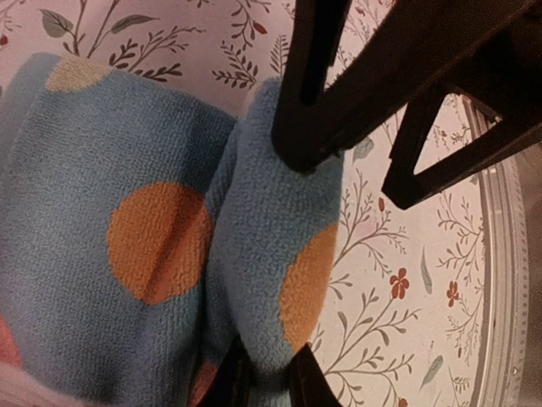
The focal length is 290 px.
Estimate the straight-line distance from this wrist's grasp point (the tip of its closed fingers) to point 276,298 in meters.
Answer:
0.033

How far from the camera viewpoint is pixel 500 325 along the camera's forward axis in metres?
0.198

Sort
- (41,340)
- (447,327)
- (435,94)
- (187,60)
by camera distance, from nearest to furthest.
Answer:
(41,340)
(435,94)
(187,60)
(447,327)

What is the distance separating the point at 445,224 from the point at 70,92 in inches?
9.23

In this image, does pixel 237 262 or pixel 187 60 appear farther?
pixel 187 60

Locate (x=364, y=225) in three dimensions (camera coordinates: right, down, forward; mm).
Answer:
(52, 14, 151)

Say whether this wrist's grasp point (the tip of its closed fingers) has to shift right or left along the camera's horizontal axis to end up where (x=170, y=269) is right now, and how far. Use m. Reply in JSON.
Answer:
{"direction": "left", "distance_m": 0.033}

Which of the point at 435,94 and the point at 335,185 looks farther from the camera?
the point at 435,94

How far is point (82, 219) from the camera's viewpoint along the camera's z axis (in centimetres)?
8.5

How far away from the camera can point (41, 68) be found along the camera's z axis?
8.5 cm

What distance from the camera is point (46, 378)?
69 mm

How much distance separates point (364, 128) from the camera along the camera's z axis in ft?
0.187

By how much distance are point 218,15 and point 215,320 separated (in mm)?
163

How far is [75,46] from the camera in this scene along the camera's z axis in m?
0.109

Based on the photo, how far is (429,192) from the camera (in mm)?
102

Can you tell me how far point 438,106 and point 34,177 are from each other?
0.167 metres

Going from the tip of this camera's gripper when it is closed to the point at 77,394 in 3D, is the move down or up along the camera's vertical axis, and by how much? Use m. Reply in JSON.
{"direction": "down", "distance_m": 0.019}

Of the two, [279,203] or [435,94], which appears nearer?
[279,203]

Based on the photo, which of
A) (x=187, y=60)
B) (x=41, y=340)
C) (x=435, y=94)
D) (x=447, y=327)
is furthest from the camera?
(x=447, y=327)

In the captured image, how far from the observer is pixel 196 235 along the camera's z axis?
92 mm

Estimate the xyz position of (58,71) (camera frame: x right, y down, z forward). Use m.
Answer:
(-0.084, -0.051, 0.086)

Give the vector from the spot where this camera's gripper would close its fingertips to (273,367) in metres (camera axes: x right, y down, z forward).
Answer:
(0.001, -0.006, -0.024)

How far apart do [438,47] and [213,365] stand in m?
0.112

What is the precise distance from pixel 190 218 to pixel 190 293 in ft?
0.087

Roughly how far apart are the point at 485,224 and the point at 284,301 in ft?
0.800

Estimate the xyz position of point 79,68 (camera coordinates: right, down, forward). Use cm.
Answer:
(-7.6, -5.3, 9.0)

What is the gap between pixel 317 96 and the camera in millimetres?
71
